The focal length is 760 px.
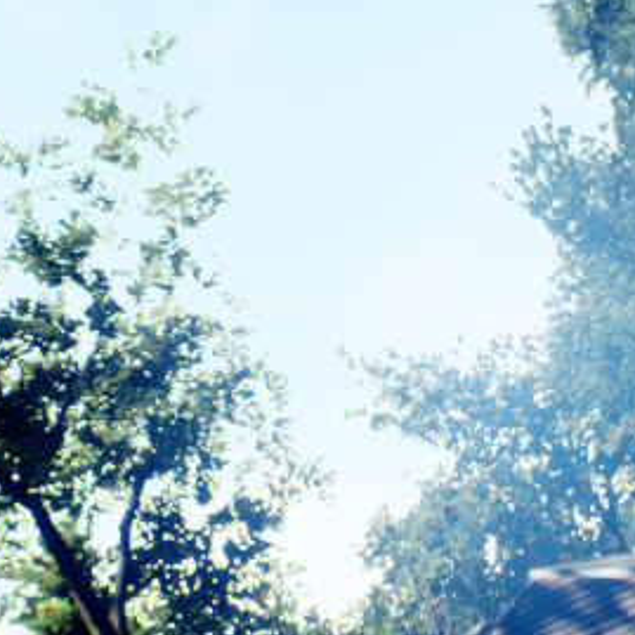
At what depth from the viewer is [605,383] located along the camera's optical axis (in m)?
23.5

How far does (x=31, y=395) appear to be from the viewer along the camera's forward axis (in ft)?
62.4

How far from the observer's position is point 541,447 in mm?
48746

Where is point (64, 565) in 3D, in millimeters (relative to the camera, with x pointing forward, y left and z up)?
(21690, 6273, -6470)

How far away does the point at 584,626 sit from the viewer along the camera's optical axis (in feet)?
63.7

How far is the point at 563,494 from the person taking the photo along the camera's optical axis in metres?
46.7

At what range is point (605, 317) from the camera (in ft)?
79.2

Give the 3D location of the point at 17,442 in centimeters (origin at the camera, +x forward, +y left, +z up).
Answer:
(2080, 715, -309)

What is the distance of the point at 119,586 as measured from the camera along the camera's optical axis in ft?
73.6

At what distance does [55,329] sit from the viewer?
21177mm

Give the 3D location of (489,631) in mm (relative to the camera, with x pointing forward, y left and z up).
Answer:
(21106, -5057, -8882)

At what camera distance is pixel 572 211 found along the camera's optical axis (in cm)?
1844
